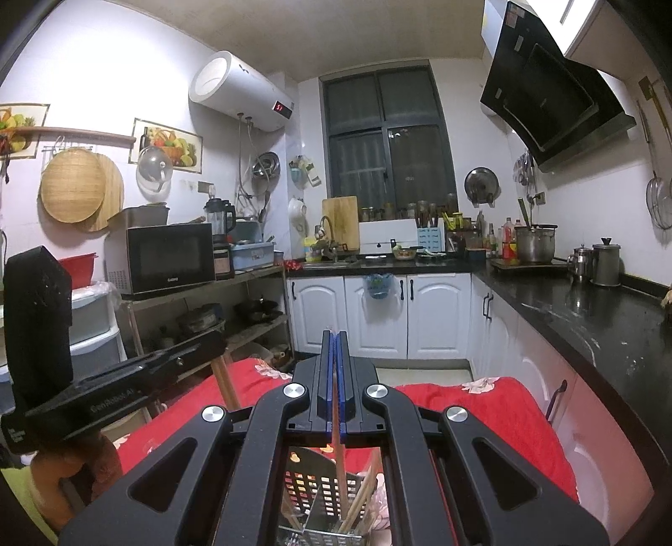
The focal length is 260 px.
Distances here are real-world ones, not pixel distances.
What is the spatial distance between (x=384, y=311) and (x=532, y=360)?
1.165m

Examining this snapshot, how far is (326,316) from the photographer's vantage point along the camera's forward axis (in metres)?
1.804

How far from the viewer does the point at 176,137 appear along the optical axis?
126.6 cm

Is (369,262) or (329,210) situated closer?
(369,262)

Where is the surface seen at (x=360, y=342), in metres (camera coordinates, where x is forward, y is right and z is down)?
(1.762, 0.190, 0.468)

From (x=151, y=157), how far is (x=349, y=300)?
5.097ft

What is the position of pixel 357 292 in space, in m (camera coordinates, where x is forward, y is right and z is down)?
(1.697, 0.154, 0.114)

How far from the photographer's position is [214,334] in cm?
16.5

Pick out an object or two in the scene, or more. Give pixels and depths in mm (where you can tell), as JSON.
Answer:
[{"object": "black countertop", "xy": [588, 319]}, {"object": "microwave", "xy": [168, 256], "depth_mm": 898}, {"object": "reddish chopstick", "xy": [339, 454]}]

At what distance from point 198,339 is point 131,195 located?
141.9 centimetres

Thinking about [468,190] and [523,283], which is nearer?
[523,283]

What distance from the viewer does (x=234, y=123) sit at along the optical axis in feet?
5.665

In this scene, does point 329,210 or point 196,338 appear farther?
point 329,210

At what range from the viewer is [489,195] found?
1.748m

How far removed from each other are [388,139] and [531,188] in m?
1.354

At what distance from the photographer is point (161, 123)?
3.710 ft

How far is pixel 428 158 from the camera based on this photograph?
2014 millimetres

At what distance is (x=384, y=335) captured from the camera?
5.557 ft
